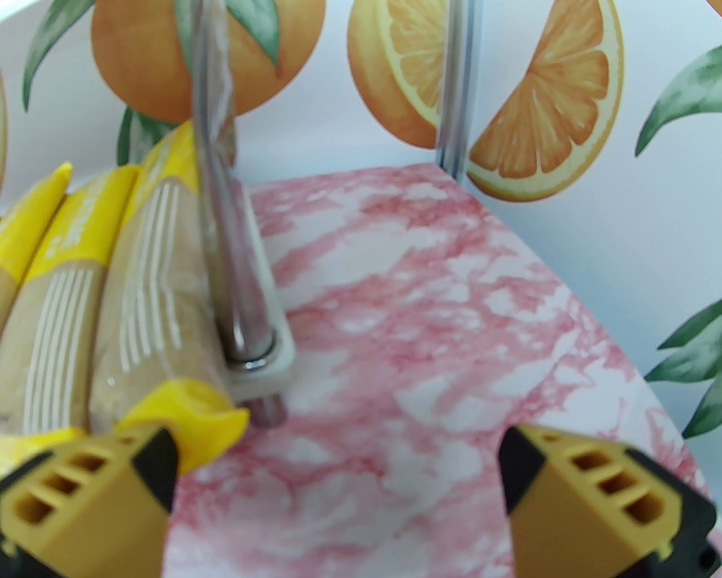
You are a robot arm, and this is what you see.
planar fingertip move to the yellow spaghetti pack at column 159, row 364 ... left: 5 centimetres / up: 2 centimetres
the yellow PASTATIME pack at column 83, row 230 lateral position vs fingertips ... left: 16 centimetres
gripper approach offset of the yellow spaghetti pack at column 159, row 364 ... 2 centimetres
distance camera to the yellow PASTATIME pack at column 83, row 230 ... 19 centimetres
